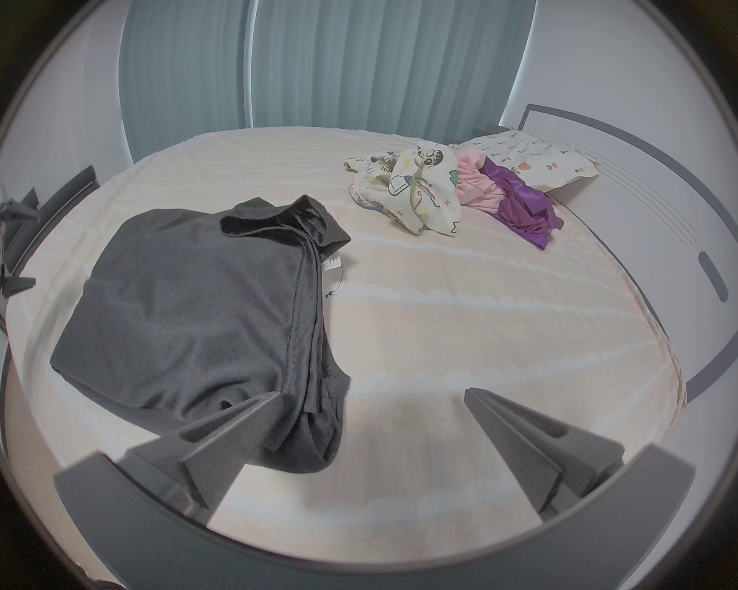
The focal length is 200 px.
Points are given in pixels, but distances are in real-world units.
> Tell me how far it is between pixel column 423, row 132 and pixel column 453, row 119.
0.252 meters
> Out of pixel column 423, row 132 and pixel column 527, row 444, which one is the farther away?
Pixel column 423, row 132
> Going by depth from the camera, is pixel column 347, row 200 the nearer one relative to pixel column 472, row 357?
No
> Compare the depth of pixel column 463, row 338 and pixel column 453, row 119. Which is farther?
Pixel column 453, row 119
